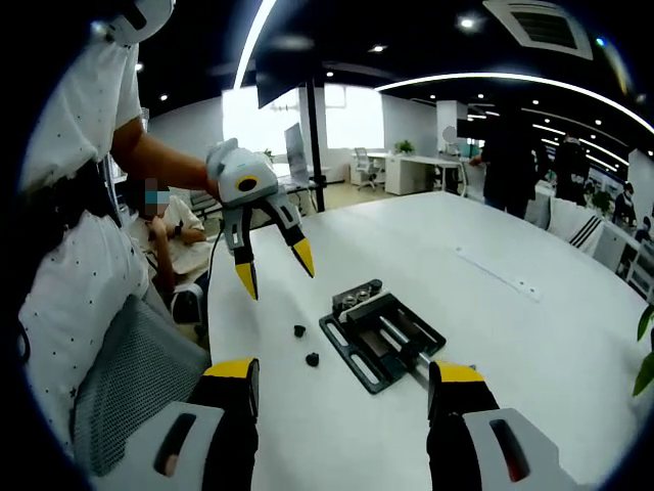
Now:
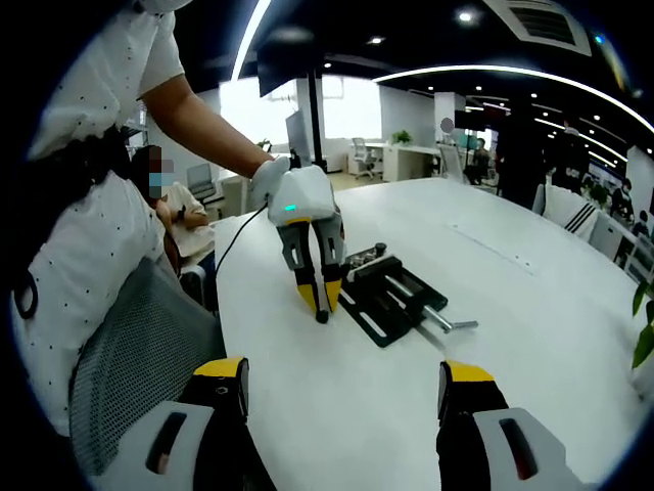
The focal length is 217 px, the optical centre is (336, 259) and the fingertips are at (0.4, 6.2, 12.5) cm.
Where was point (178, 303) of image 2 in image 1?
[167, 341]
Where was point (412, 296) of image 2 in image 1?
[407, 341]
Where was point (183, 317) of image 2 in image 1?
[173, 356]
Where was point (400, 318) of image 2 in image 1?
[393, 365]
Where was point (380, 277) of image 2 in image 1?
[374, 319]
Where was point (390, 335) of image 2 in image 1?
[383, 381]
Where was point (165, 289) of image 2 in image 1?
[152, 328]
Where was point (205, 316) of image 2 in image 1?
[196, 352]
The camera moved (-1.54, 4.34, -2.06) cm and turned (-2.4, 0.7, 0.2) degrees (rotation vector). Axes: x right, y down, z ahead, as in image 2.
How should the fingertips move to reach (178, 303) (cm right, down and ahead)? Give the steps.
In image 1: (167, 341)
Lens distortion: too large to triangulate
Depth ≈ 24.2 cm
Right of the camera ≈ -22.3 cm
Down from the camera ≈ 6.1 cm
From the fingertips = (right, down, depth) - fingertips = (-22.3, 6.1, 24.2) - (0.4, 6.2, 12.5) = (-22.7, -0.1, 11.7) cm
Between the fingers? no
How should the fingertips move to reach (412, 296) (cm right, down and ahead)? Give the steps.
In image 1: (407, 341)
Lens distortion: too large to triangulate
Depth ≈ 27.8 cm
Right of the camera ≈ 10.2 cm
Down from the camera ≈ 4.9 cm
From the fingertips = (right, down, depth) - fingertips = (10.2, 4.9, 27.8) - (0.4, 6.2, 12.5) = (9.8, -1.3, 15.3) cm
Between the fingers? no
